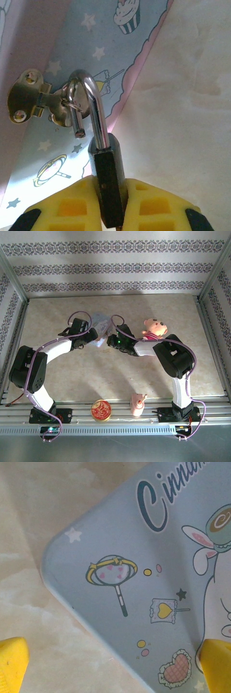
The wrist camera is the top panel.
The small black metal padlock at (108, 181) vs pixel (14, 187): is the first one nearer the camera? yes
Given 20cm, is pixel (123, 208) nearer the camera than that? yes
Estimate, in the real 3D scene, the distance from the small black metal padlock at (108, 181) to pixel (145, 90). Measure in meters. About 0.060m.
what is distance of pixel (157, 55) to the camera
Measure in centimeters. Somewhere near 11.0cm.
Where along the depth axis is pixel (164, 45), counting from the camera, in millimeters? Around 108mm.
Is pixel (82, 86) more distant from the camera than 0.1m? no
